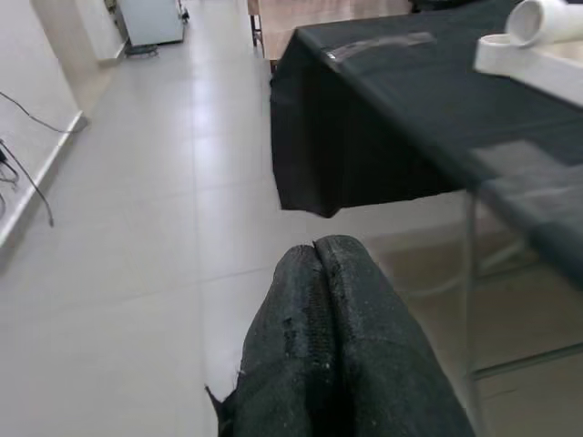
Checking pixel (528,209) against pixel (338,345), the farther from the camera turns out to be pixel (528,209).
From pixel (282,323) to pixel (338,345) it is 1.0 centimeters.
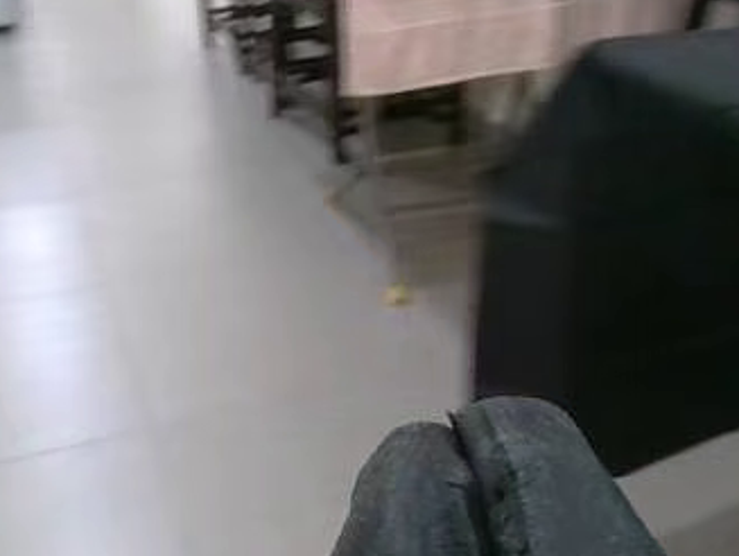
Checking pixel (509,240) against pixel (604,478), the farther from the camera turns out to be pixel (509,240).
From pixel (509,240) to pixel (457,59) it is 61.5 centimeters.
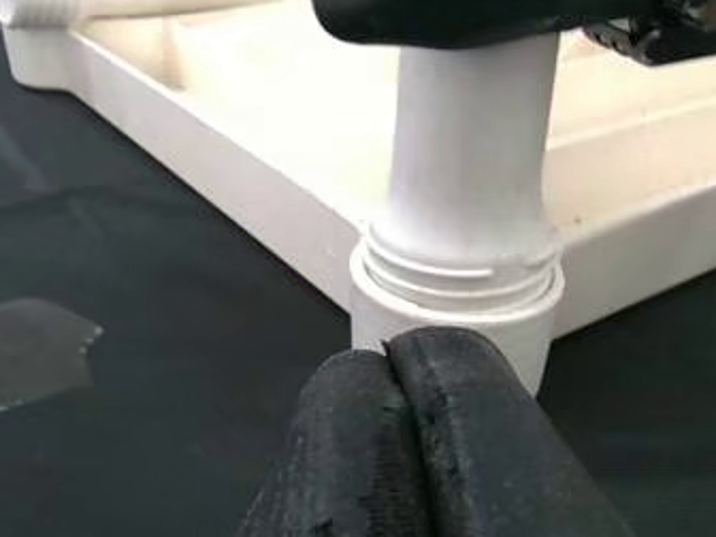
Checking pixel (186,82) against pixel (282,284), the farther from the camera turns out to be pixel (186,82).
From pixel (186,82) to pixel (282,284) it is 18.3 centimeters.
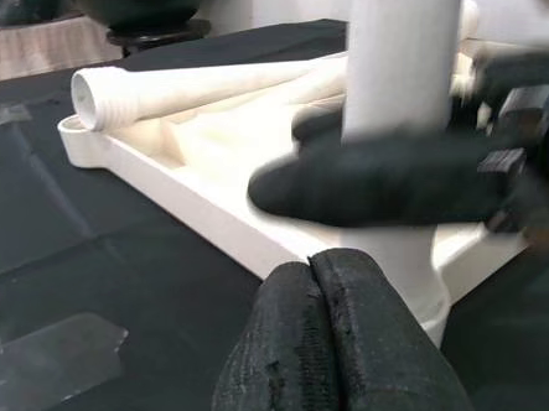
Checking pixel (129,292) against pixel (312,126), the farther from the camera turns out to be pixel (129,292).
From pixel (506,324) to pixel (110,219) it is 26.0 centimeters.
